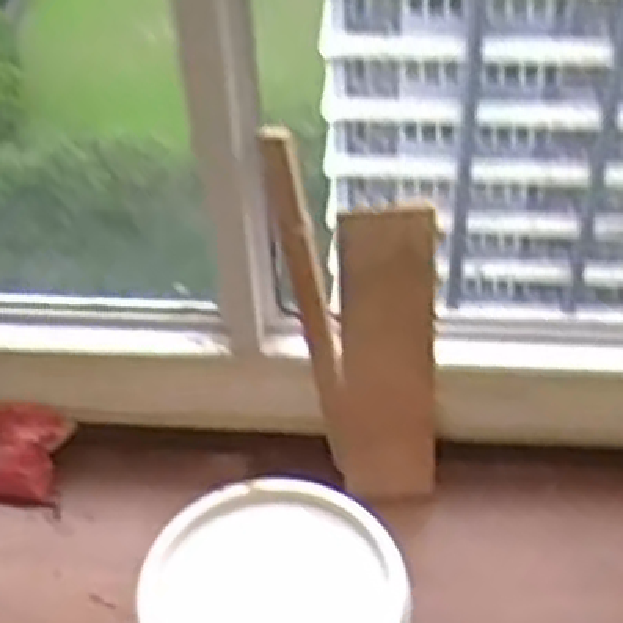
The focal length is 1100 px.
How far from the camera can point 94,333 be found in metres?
1.654

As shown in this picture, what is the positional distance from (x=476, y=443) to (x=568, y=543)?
204 millimetres

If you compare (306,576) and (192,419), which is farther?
(192,419)

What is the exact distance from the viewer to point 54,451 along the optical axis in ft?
5.672

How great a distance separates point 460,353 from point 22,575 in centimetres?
73.3

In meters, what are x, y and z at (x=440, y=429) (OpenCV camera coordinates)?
(0.194, 0.177, 1.639)

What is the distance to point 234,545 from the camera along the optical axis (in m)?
1.249

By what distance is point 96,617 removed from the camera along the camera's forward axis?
61.14 inches

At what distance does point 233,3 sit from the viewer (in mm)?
1273

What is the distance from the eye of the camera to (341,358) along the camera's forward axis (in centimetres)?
160.3

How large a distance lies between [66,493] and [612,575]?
0.855 m

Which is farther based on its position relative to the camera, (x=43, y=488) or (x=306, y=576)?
(x=43, y=488)

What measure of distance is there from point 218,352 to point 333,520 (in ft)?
1.426

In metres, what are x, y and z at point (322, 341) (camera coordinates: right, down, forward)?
(0.016, 0.044, 1.587)

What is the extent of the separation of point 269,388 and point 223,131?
41.5cm

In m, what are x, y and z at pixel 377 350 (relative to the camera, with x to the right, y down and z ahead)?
(0.095, 0.058, 1.589)

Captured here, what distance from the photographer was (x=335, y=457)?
1679 millimetres

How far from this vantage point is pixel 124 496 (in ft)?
5.576

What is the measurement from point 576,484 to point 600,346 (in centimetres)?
21.7

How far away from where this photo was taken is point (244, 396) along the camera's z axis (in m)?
1.653
